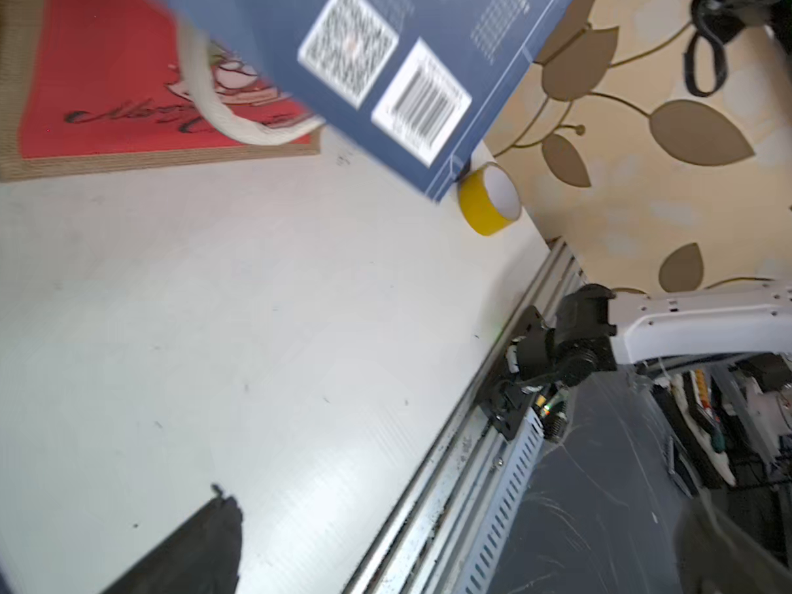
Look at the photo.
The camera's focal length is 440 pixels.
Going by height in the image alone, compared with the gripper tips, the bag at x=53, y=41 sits higher.
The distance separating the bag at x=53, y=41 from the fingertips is 0.290 metres.
